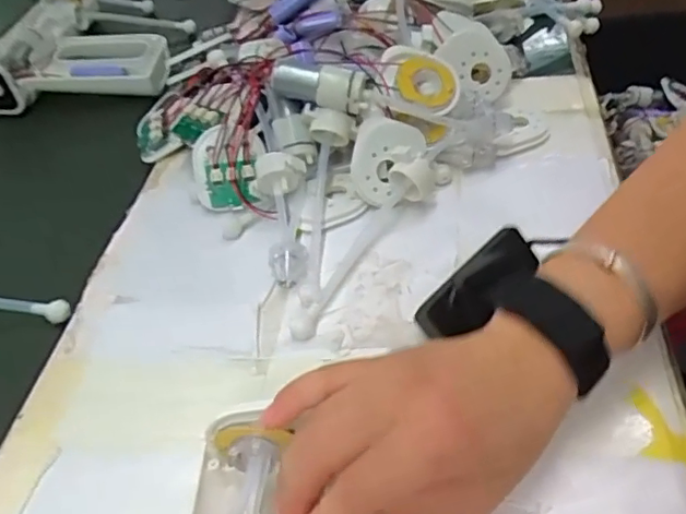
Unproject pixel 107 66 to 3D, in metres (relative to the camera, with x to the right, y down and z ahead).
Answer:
(-0.214, -0.176, 0.603)

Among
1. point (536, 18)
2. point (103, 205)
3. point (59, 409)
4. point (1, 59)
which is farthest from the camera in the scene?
point (103, 205)

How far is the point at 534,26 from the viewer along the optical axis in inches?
22.98

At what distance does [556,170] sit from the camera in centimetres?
42.4

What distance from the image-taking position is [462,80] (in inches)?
18.12

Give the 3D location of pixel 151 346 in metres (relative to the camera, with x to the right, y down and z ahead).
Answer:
(-0.104, 0.049, 0.357)

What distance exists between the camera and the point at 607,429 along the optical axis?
291mm

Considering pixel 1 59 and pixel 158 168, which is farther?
pixel 1 59

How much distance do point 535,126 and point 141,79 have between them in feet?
1.166

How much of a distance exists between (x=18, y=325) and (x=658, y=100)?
77.3cm

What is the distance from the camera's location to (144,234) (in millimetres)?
437

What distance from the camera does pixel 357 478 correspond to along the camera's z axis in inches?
8.85

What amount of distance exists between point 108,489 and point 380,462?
150 mm

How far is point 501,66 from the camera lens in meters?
0.458

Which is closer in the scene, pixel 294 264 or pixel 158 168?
pixel 294 264

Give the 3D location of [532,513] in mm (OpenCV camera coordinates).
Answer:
(82, 112, 265)

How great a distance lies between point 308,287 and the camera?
367mm

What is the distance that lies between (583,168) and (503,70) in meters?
0.098

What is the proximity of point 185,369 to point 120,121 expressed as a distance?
1.236 ft

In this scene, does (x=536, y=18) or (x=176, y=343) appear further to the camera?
(x=536, y=18)

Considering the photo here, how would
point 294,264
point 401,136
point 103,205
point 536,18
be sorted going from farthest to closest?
point 103,205 > point 536,18 > point 401,136 > point 294,264

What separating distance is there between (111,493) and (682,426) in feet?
0.884

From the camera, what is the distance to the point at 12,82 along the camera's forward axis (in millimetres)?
595
